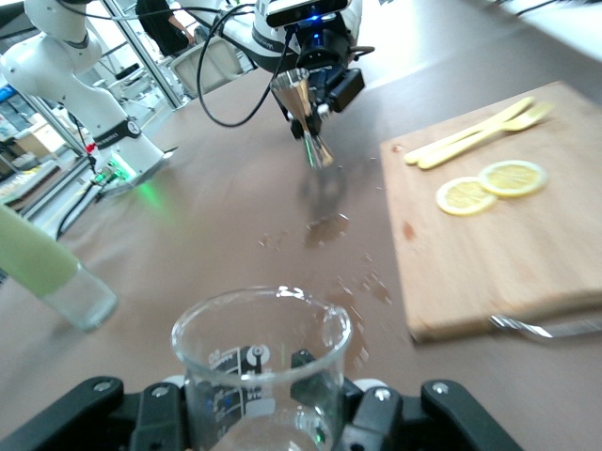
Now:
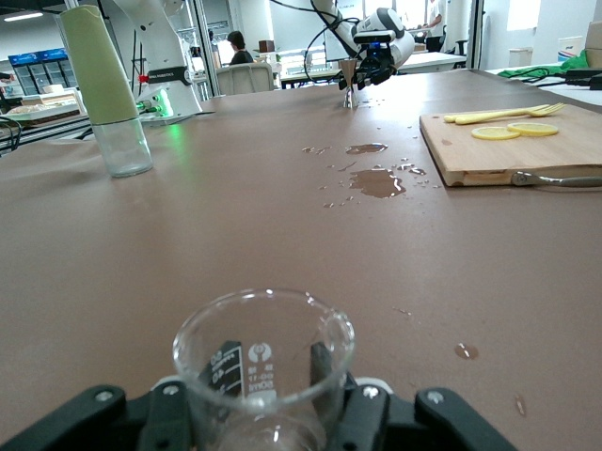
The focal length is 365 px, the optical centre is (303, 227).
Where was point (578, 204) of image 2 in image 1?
[579, 383]
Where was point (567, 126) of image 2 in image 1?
[557, 158]
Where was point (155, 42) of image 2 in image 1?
[84, 112]
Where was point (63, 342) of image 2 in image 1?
out of view
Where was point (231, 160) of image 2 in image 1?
[190, 276]
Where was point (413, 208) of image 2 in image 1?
hidden
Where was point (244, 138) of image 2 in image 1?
[203, 215]
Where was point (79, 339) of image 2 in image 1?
out of view
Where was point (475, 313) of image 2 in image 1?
out of view
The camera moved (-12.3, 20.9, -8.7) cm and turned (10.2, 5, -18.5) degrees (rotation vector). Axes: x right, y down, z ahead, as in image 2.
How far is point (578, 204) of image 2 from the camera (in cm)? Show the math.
In image 1: (579, 383)
Lens distortion: small
Corrected for the turn = (579, 383) rotated by (-10.2, -5, 18.5) degrees = (485, 538)
Parallax in y = 538 − 204 = 334 px
Pixels from centre = 538 − 227 = 311 px
Depth = (focal length × move down − pixels from centre × move ahead) / parallax = (365 × 20.9 − 311 × (-8.7)) / 334 = (7628.5 − (-2705.7)) / 334 = 10334.2 / 334 = 30.9 cm
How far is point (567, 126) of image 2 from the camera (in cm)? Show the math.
In image 1: (557, 158)
Lens distortion: small
Corrected for the turn = (557, 158) rotated by (-10.2, -5, 18.5) degrees = (511, 299)
Parallax in y = 299 − 126 = 173 px
Pixels from centre = 299 − 227 = 72 px
Depth = (focal length × move down − pixels from centre × move ahead) / parallax = (365 × 20.9 − 72 × (-8.7)) / 173 = (7628.5 − (-626.4)) / 173 = 8254.9 / 173 = 47.7 cm
